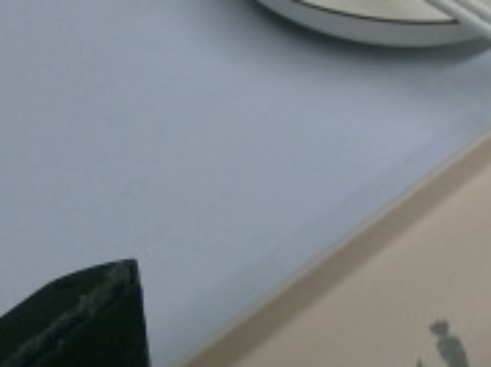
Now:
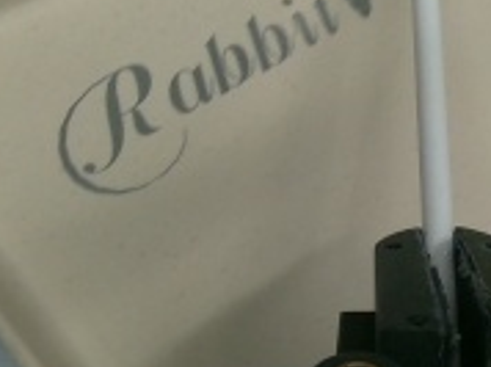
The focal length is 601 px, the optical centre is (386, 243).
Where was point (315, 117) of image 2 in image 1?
out of view
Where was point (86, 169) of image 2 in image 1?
out of view
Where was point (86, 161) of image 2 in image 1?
out of view
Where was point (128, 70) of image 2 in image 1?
out of view
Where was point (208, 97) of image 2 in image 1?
out of view
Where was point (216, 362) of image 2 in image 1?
out of view
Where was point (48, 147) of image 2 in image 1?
out of view
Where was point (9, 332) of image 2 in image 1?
out of view
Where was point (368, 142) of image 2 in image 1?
out of view
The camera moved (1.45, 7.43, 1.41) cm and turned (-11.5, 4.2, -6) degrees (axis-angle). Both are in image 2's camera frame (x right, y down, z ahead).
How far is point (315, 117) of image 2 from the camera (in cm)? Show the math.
Same point in image 1: out of view, so can't triangulate
Estimated depth ~ 16.5 cm
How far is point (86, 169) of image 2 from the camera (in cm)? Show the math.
Same point in image 1: out of view, so can't triangulate
Estimated depth ~ 14.6 cm
